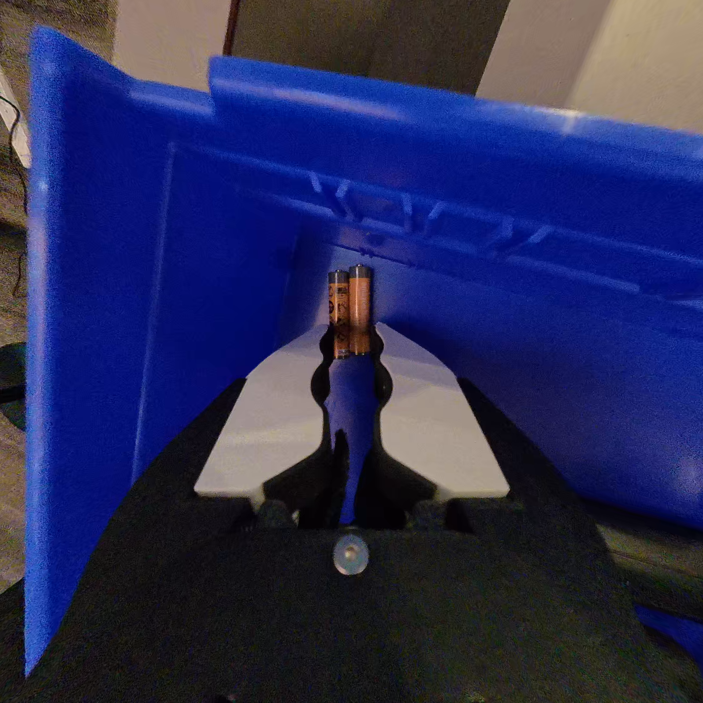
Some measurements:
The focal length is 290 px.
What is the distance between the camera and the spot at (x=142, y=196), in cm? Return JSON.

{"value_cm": 7.5}

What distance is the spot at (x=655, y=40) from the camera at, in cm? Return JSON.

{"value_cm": 11.2}

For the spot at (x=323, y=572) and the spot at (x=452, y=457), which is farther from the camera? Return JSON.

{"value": "spot at (x=452, y=457)"}

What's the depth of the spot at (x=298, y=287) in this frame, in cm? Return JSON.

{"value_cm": 15.7}

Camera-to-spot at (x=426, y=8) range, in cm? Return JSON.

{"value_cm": 12.5}

